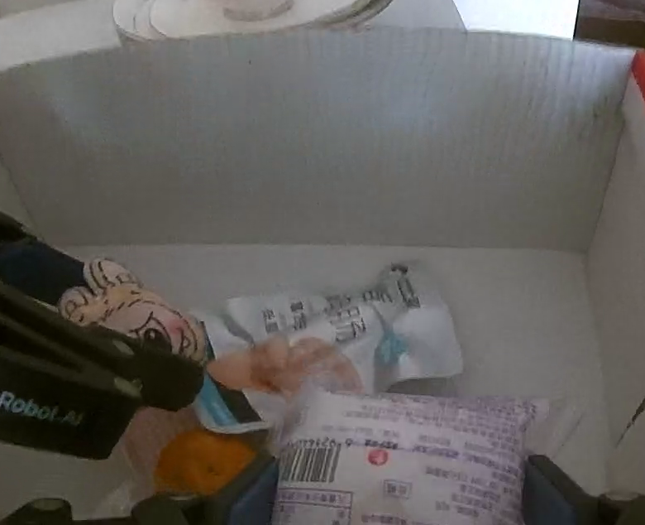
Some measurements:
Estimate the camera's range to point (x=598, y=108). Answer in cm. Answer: Close to 20.9 centimetres.
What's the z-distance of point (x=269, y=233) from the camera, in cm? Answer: Roughly 28.4 centimetres from the viewpoint.
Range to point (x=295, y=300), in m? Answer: Depth: 0.257 metres.
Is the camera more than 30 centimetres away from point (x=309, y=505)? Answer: No.
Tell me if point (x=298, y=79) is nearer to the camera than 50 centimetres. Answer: Yes.
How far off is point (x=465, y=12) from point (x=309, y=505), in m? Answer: Best guess: 1.218 metres.
